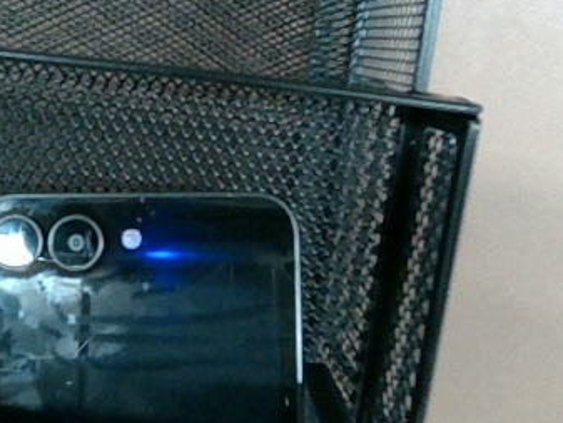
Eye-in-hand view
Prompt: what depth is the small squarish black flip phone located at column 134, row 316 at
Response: 5.6 inches

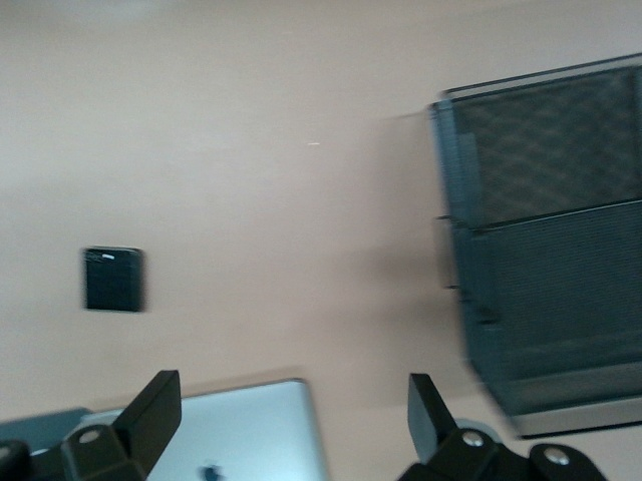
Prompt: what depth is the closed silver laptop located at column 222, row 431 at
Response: 20.5 inches

